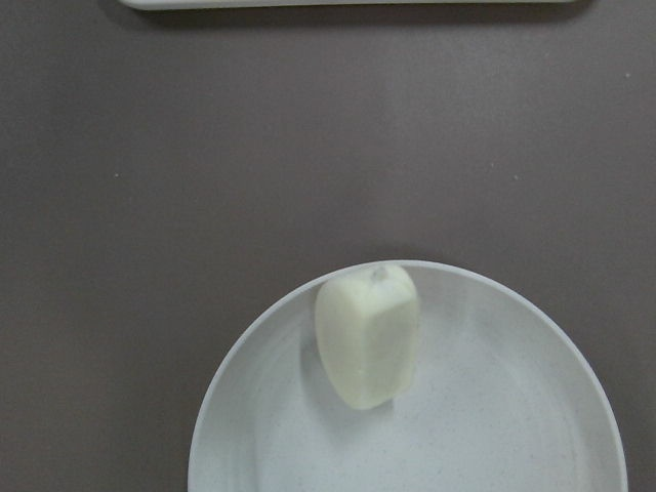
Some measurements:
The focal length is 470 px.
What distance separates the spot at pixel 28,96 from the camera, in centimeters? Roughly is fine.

approx. 29cm

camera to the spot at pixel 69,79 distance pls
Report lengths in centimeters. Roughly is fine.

approx. 29cm

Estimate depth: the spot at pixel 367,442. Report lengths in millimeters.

approx. 247mm

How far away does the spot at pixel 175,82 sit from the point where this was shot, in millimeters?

approx. 285mm

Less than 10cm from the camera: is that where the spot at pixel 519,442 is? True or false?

false

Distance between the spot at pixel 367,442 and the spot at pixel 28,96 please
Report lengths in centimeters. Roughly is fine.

approx. 28cm

